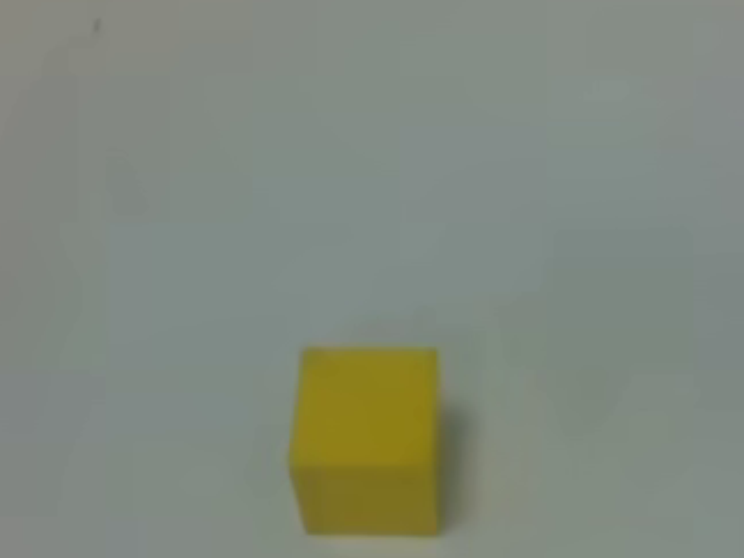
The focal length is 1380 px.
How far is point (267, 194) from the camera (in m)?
0.499
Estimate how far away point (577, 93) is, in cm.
52.1
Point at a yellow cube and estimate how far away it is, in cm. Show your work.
Location: (366, 419)
Edge pixels: (363, 350), (363, 533)
Apparent size = 533 − 350 = 183 px
Actual size ≈ 5.3 cm
Distance from the camera = focal length × actual size ÷ apparent size = 1380 × 5.3 ÷ 183 = 40.0 cm
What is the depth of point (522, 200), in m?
0.487
